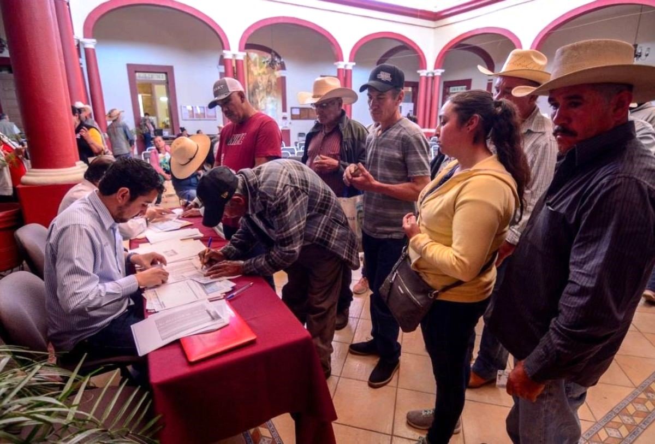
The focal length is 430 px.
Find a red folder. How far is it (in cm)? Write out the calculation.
Location: (218, 339)
Edges: (184, 352), (249, 327)
Size in the image = √((249 - 184)² + (352 - 327)²) = 70 px
Physical size ≈ 19.9 cm
Depth = focal length × physical size / size in the image = 430 × 19.9 / 70 = 122.2 cm
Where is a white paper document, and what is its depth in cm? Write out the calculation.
Location: (177, 324)
Edges: (134, 338), (225, 309)
Size in the image = √((225 - 134)² + (338 - 309)²) = 96 px
Physical size ≈ 28.6 cm
Depth = focal length × physical size / size in the image = 430 × 28.6 / 96 = 128.1 cm
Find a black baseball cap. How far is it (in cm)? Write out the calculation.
Location: (216, 193)
Edges: (206, 226), (223, 166)
Size in the image = √((223 - 206)² + (226 - 166)²) = 62 px
Physical size ≈ 21.3 cm
Depth = focal length × physical size / size in the image = 430 × 21.3 / 62 = 147.7 cm
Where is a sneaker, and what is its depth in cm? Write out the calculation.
Location: (427, 420)
Edges: (406, 416), (461, 427)
Size in the image = √((461 - 406)² + (427 - 416)²) = 56 px
Physical size ≈ 22.3 cm
Depth = focal length × physical size / size in the image = 430 × 22.3 / 56 = 171.2 cm
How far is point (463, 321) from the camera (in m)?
1.325
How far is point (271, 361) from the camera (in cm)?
123.0
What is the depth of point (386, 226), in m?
1.880
